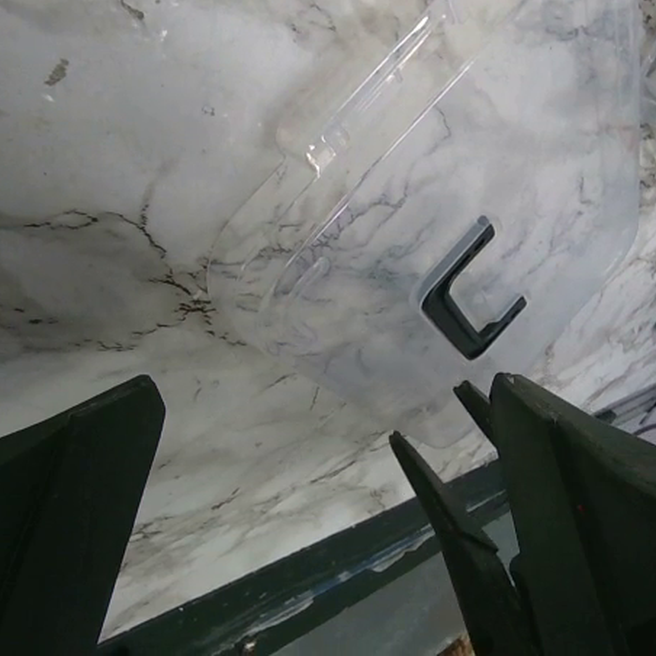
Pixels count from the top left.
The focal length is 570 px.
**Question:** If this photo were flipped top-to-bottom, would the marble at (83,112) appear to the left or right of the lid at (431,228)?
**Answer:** Left.

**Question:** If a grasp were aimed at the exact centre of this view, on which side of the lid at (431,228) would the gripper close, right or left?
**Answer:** Left.

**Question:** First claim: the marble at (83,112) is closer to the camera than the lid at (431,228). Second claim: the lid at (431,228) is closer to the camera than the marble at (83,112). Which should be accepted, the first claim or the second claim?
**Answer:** The first claim.

